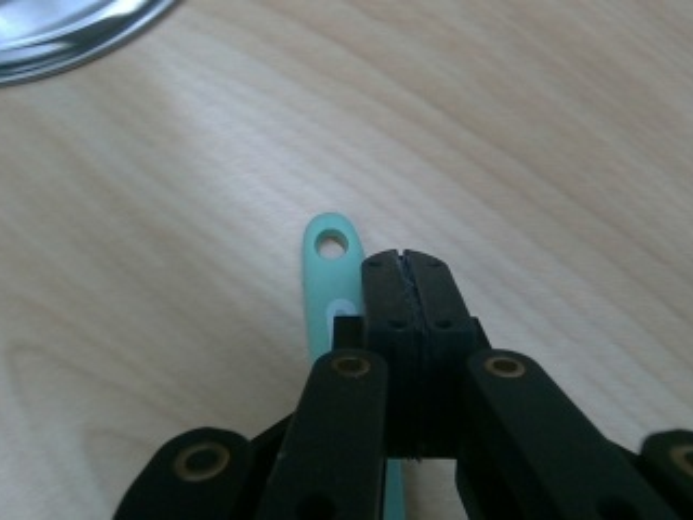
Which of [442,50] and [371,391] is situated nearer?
[371,391]

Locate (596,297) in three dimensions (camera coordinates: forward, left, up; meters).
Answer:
(0.121, -0.066, -0.010)

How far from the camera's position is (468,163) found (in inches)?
5.08

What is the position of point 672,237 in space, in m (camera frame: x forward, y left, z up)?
(0.125, -0.089, 0.006)

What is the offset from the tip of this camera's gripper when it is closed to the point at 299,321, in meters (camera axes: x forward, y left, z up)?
(0.007, 0.024, -0.009)

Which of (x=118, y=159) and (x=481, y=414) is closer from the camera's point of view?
(x=481, y=414)

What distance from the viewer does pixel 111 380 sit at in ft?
0.377

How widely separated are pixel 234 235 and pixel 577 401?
9.7 centimetres

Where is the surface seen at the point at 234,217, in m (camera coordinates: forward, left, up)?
(0.125, 0.029, 0.011)

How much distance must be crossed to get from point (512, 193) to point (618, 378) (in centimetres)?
5.5

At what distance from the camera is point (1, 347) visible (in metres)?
0.116

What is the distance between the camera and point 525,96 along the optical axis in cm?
13.4

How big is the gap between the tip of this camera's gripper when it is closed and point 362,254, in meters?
0.012

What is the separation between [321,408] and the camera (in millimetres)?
62

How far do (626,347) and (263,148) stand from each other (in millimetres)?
109

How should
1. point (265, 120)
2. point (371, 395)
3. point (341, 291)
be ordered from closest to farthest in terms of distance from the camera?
point (371, 395) < point (341, 291) < point (265, 120)

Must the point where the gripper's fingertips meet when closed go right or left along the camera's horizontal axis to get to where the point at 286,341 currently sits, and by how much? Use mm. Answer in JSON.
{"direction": "left", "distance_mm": 27}

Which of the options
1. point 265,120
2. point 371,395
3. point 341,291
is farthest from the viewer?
point 265,120

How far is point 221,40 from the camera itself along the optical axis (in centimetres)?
13.6

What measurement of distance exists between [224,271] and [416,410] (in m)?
0.065

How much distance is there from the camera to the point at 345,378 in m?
0.069

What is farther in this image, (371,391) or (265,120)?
(265,120)

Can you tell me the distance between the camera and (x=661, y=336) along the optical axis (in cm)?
11.9

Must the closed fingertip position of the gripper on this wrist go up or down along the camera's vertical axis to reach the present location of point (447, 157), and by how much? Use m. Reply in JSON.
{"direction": "up", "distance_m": 0.035}

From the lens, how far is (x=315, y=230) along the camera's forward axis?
123 mm

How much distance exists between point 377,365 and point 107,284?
3.22 inches
